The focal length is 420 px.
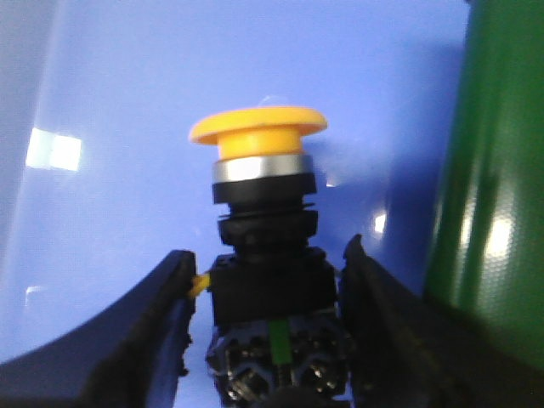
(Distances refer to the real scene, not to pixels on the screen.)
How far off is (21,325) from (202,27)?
0.493 ft

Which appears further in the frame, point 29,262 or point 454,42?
point 29,262

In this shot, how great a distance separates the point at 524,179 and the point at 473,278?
0.081 feet

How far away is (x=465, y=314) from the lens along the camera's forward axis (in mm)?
95

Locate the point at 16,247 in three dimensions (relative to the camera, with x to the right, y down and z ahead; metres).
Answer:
(-0.112, 0.027, 0.184)

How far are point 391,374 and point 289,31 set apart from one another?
5.33 inches

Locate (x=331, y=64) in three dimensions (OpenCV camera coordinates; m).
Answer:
(0.024, -0.049, 0.168)

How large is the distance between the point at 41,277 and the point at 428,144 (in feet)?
0.563

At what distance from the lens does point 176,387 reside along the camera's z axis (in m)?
0.108

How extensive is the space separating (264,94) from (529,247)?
0.112 m

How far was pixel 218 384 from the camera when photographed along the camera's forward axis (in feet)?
0.346

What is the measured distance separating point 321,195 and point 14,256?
0.137 metres

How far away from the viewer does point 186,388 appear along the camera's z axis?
0.555ft

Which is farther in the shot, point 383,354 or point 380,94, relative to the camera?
point 380,94

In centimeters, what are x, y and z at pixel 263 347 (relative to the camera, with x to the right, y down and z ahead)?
(-0.2, 4.0, 10.4)

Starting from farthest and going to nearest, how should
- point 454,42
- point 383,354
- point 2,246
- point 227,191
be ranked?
point 2,246
point 454,42
point 227,191
point 383,354

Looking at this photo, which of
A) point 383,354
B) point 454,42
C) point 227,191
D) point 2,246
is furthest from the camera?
point 2,246

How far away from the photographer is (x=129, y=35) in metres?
0.184

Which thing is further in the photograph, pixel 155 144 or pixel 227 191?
pixel 155 144

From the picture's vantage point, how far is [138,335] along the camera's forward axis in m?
0.077

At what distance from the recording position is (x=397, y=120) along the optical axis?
0.162 meters

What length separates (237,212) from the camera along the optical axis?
0.113 metres

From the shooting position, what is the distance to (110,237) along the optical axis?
179 millimetres
